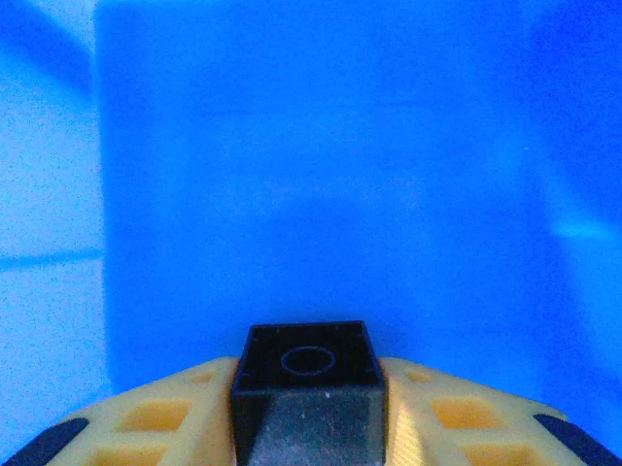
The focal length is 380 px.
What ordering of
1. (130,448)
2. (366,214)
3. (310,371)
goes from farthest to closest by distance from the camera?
(366,214) → (310,371) → (130,448)

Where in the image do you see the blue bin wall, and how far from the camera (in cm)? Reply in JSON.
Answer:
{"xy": [321, 185], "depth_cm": 11.1}

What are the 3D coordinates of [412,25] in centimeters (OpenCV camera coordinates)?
(3.1, -6.0, 10.9)

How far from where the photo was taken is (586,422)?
0.340 feet

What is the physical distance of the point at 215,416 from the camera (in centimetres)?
6.7

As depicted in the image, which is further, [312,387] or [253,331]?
[253,331]

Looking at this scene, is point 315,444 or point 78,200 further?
point 78,200

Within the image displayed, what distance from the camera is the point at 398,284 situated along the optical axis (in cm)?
11.0

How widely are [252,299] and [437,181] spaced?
2.51 inches

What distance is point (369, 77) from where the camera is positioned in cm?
11.0

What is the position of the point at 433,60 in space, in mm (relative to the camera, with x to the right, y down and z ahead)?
(37, -50, 110)

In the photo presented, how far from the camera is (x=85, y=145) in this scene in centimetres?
11.2

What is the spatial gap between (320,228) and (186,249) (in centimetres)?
3.9

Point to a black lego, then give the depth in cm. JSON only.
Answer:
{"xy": [309, 364], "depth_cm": 9.1}

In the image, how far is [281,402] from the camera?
74 mm

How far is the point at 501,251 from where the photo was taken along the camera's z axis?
110mm

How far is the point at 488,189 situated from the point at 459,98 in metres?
0.028

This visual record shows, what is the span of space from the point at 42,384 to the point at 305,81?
4.70 inches

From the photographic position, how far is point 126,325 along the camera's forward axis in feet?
0.364
